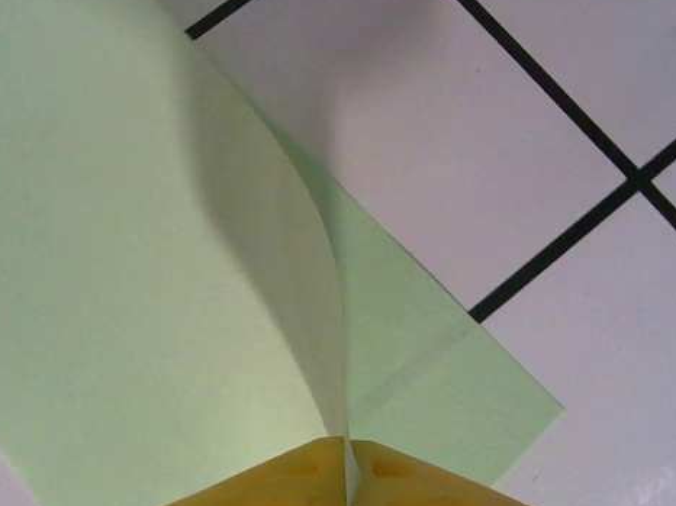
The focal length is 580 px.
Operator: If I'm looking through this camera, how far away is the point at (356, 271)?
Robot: approx. 13.4 cm
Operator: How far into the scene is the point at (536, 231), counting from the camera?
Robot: approx. 13.6 cm
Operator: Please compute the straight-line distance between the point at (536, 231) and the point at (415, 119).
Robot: approx. 4.0 cm
